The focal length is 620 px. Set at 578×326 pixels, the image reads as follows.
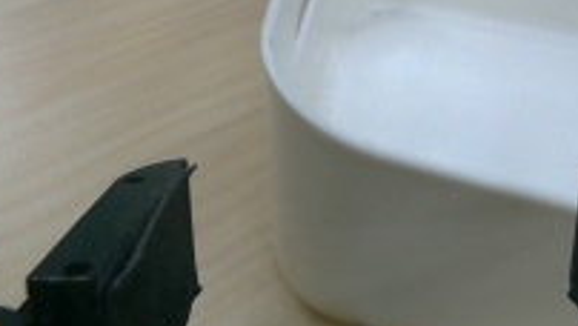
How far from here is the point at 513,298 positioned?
0.567 ft

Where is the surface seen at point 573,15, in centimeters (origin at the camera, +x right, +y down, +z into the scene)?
(14.7, -7.6, 30.8)

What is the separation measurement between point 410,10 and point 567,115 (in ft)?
0.32

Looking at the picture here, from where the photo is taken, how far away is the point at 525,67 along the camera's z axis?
0.30 meters

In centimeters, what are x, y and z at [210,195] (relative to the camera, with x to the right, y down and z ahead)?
(-2.9, 1.2, 23.7)

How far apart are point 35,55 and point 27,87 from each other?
0.067 ft

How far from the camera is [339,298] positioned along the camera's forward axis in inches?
7.58

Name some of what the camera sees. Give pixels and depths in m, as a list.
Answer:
- bin wall [402, 227]: 0.162 m

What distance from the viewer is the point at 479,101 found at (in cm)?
27.9

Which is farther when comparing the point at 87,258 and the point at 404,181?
the point at 404,181

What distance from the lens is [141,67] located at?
28.3 centimetres

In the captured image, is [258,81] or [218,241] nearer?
[218,241]

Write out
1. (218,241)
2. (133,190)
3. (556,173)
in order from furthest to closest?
1. (556,173)
2. (218,241)
3. (133,190)

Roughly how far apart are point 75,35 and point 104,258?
0.25 metres

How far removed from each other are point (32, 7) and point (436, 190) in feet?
0.79

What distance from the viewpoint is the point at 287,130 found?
6.27 inches

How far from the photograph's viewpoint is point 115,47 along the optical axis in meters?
0.29

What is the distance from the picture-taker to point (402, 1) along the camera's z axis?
1.054 ft
